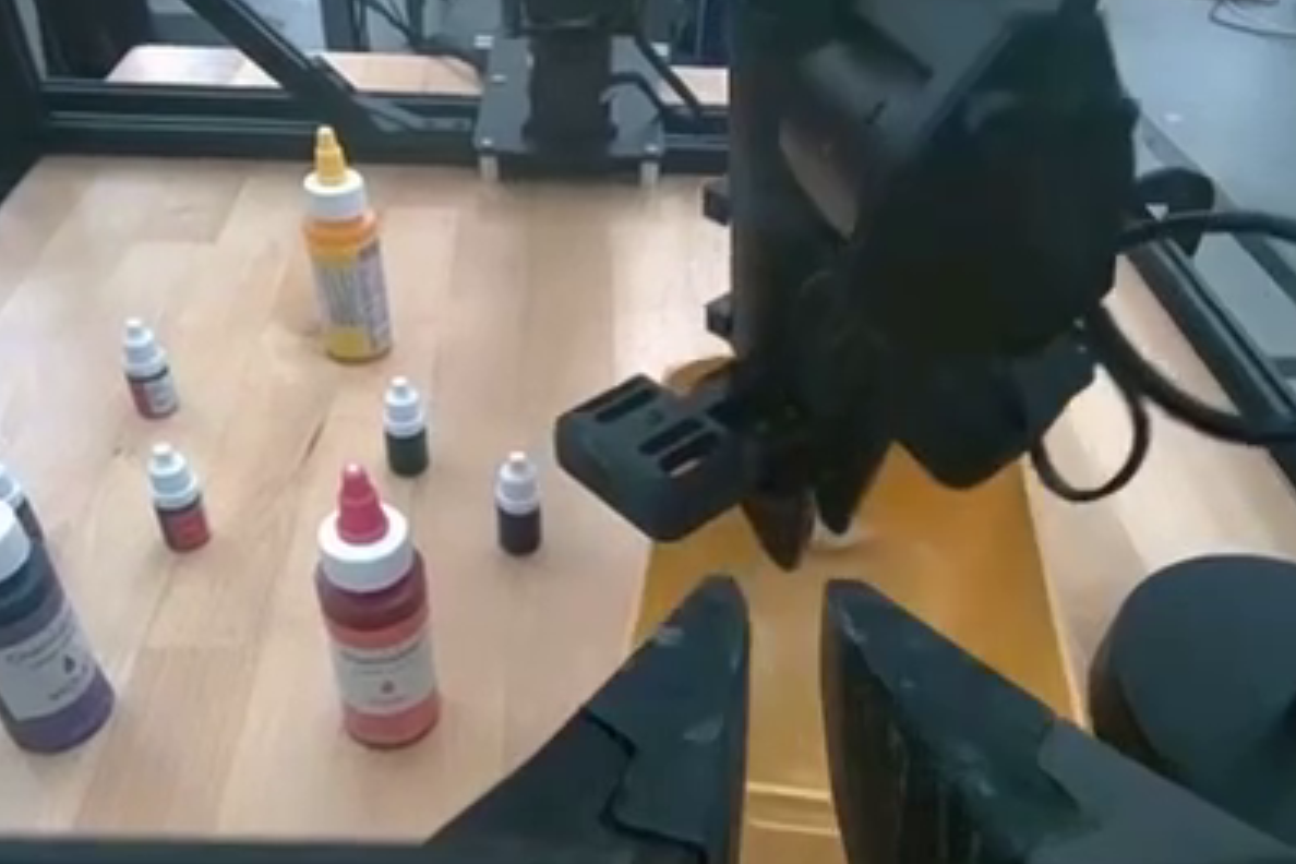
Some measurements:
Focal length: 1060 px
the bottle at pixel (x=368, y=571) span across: 3.2 centimeters
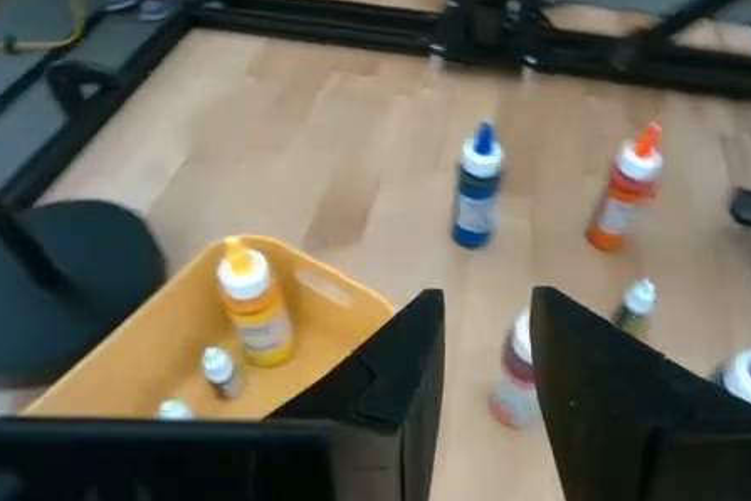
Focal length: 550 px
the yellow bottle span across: 3.2 centimeters
